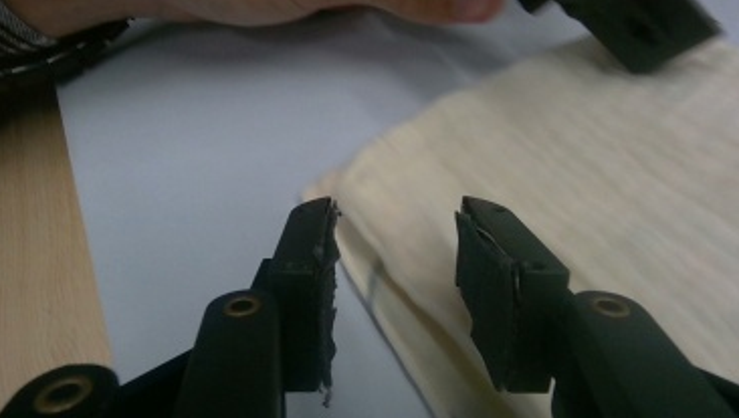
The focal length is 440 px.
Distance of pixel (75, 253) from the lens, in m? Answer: approx. 0.151 m
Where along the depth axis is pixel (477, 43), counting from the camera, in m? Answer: approx. 0.170 m
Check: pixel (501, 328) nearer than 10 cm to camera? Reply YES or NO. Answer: YES
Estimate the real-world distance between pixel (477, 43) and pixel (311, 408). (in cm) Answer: approx. 14.2 cm
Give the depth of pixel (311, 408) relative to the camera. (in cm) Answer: approx. 9.6 cm
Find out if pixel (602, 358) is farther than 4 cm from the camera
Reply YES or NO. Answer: YES
